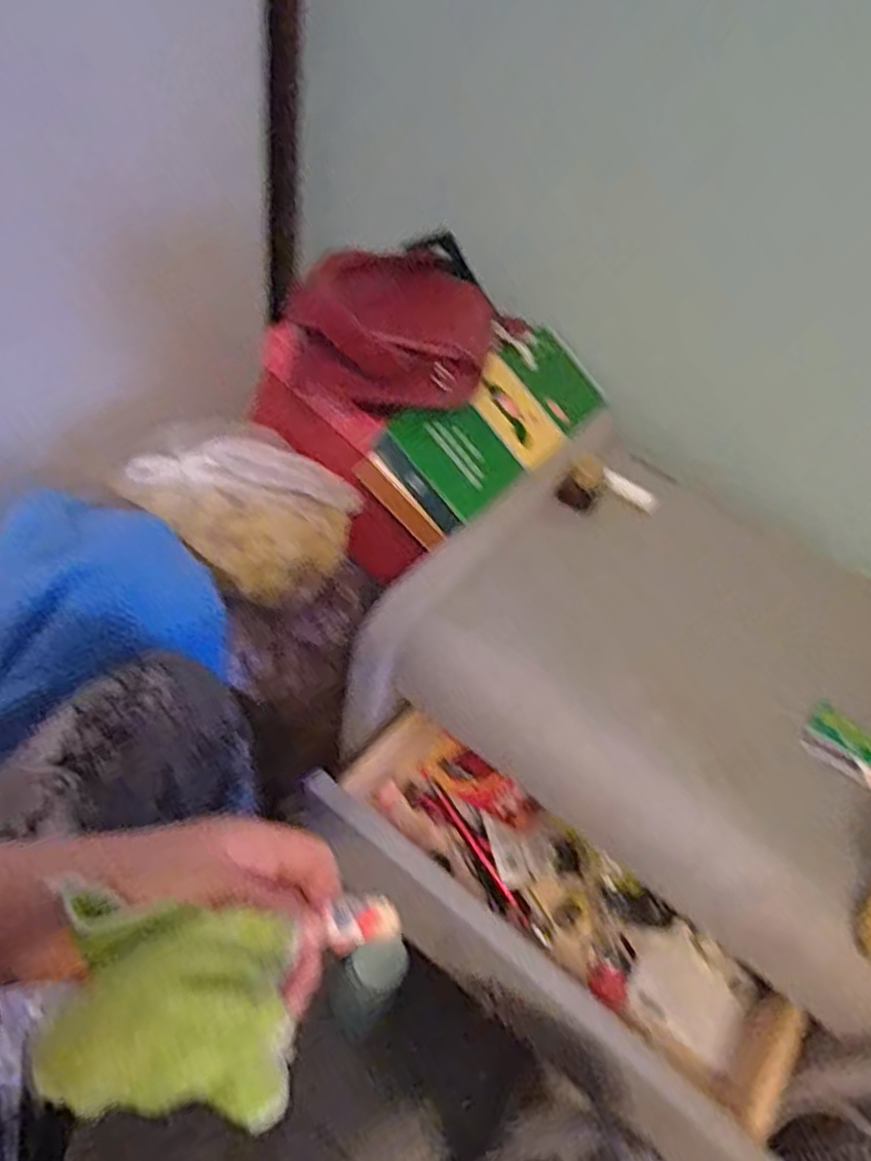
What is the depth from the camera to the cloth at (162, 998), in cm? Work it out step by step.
Edges: (30, 1043), (294, 1042)
Actual size across the view ≈ 9.8 cm
Apparent size = sqrt((294 - 30)^2 + (1043 - 1042)^2) = 264 px
Focal length ≈ 740 px
Depth = focal length * actual size / apparent size = 740 * 9.8 / 264 = 27.5 cm
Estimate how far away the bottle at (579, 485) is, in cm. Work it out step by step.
Edges: (597, 460), (568, 507)
Actual size across the view ≈ 5.3 cm
Apparent size = sqrt((597 - 568)^2 + (507 - 460)^2) = 55 px
Depth = focal length * actual size / apparent size = 740 * 5.3 / 55 = 71.3 cm
